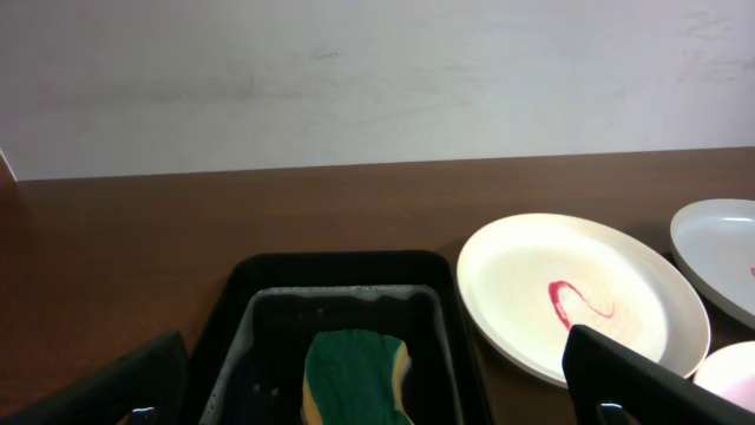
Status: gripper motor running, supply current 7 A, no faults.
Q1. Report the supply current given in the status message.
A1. The supply current is 7 A.

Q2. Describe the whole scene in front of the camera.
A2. A dark brown tabletop stands against a plain pale wall. A black tray holding a green cloth-like item with yellow edges sits near the middle, and pale plates are on the right, one with a red curved mark. Two dark gripper fingers reach in from the bottom corners.

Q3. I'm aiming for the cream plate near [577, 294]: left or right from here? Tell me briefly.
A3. In this image, the cream plate near [577, 294] sits on the gripper's right.

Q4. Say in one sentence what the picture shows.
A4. The picture shows a gripper's view of a brown table with a black tray containing a green and yellow item, beside several pale plates.

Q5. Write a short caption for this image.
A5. Black tray and pale plates on a brown table

